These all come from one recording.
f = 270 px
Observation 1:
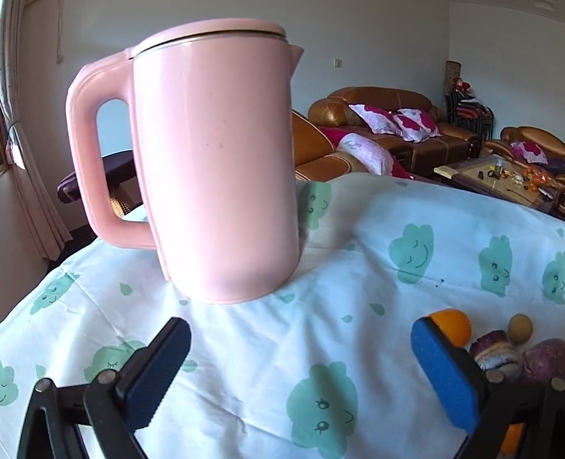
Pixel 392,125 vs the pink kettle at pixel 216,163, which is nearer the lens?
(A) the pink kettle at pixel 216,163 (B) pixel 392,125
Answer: A
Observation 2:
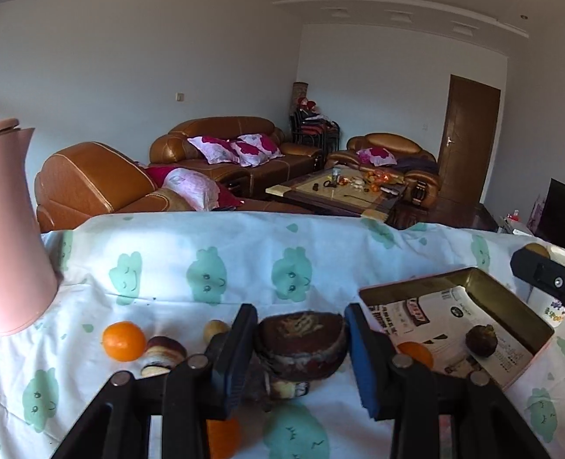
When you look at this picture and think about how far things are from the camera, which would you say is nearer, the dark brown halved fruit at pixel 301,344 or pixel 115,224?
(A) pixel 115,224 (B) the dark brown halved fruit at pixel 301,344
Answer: B
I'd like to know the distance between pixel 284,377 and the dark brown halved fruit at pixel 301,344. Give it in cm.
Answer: 1.5 cm.
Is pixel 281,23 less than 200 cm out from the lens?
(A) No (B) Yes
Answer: A
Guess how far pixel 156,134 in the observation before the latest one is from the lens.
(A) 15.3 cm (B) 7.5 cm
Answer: A
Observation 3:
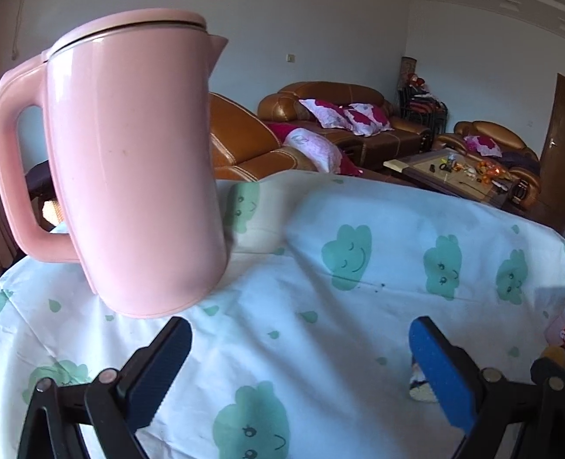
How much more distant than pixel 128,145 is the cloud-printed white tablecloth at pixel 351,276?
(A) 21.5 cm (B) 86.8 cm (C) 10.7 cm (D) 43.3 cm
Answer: C
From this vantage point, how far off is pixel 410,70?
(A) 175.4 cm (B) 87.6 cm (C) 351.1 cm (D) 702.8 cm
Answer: C
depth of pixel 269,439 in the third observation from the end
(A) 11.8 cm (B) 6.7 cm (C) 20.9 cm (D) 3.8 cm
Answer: A
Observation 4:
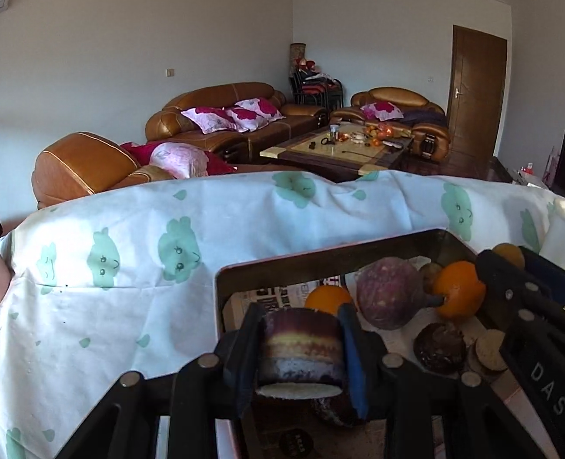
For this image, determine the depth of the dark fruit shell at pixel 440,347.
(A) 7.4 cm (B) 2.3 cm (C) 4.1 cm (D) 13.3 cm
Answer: D
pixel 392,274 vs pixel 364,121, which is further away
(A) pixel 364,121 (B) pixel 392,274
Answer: A
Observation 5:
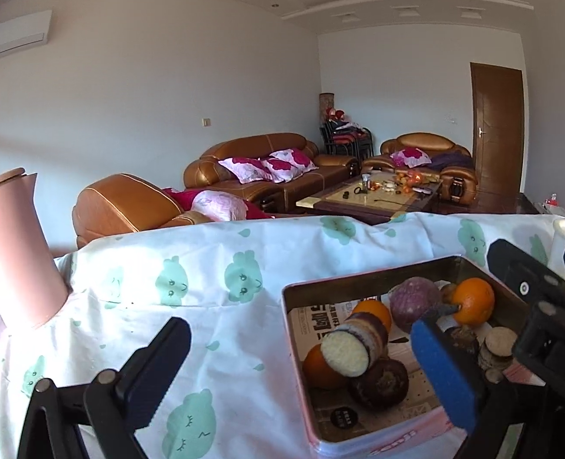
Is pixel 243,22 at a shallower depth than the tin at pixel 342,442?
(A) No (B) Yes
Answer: A
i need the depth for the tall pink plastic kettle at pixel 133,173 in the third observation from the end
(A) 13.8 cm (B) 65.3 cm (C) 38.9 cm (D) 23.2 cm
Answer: A
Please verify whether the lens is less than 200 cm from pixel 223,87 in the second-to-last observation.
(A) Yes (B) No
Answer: B
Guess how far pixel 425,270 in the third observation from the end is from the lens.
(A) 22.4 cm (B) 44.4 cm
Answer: A
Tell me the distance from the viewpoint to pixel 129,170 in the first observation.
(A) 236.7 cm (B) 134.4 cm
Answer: B
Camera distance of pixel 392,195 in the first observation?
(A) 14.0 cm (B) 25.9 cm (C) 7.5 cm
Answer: B
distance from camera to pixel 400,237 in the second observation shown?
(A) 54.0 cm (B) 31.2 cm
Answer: B
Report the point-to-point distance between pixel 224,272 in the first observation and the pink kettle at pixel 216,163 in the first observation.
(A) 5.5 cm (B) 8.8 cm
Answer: B
